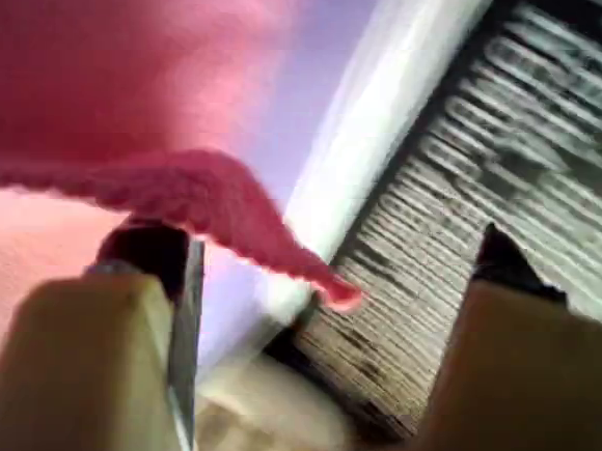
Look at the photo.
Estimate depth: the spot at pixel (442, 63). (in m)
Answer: Looks like 0.377 m.
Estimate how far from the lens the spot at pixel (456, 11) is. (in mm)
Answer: 339 mm, roughly.
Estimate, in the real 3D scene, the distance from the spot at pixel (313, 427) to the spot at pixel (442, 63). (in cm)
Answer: My estimate is 62.6 cm.
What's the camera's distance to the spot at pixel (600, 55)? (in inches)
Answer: 12.4 in, roughly.
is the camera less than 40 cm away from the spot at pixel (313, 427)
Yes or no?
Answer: No
